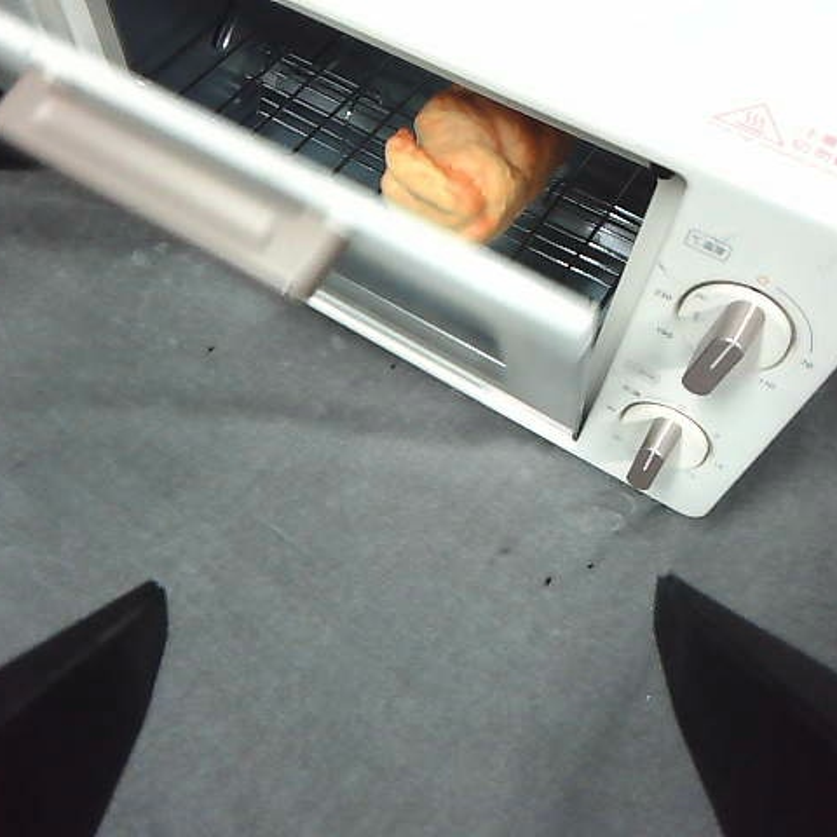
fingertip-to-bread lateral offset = Right by 25 mm.
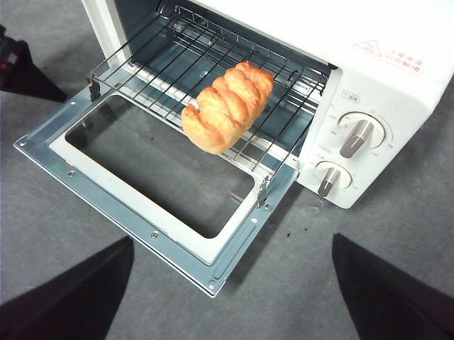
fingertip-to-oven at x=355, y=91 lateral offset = Right by 85 mm.
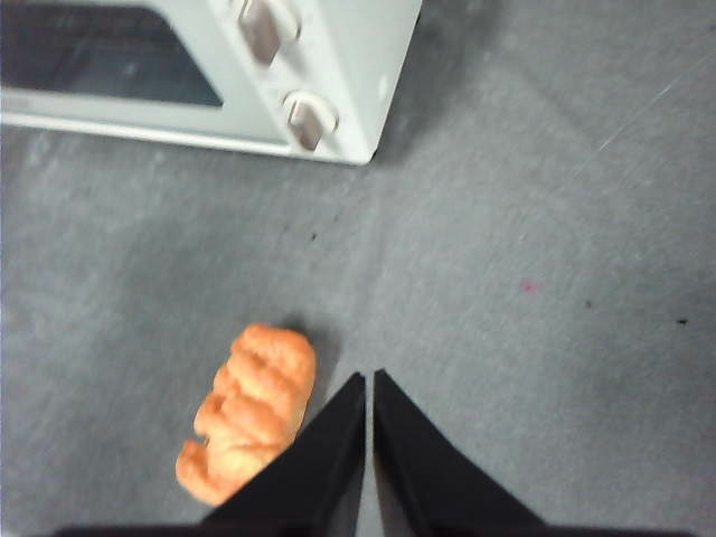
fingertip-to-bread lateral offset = Left by 68 mm.
